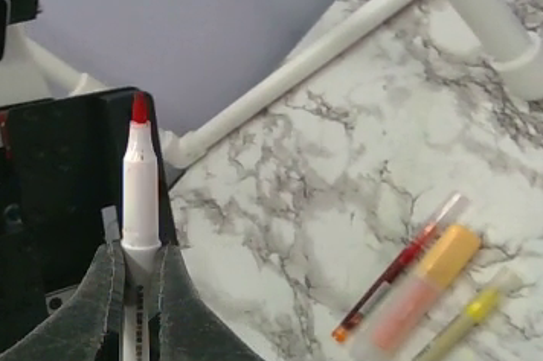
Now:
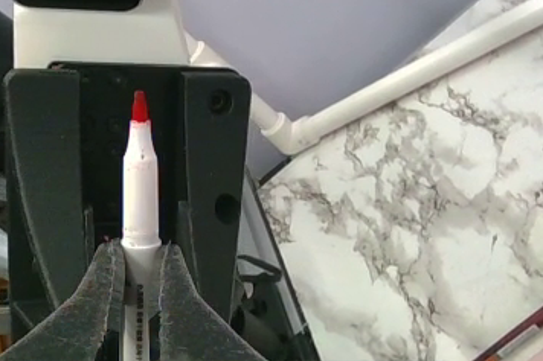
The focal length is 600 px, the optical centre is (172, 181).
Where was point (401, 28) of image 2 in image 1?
[266, 43]
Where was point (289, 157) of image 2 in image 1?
[182, 171]
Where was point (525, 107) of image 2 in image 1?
[367, 99]
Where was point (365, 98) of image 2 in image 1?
[241, 107]
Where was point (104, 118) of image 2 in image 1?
moved
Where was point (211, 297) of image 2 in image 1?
moved
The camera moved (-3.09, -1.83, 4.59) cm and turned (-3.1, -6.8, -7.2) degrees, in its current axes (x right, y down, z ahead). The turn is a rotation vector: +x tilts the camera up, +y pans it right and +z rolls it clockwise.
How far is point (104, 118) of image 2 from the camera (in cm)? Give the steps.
Match in image 1: it moved, so can't triangulate
Depth by eye ≈ 18.8 cm
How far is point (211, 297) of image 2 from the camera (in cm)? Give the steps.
Match in image 1: it moved, so can't triangulate
Depth by eye ≈ 16.4 cm
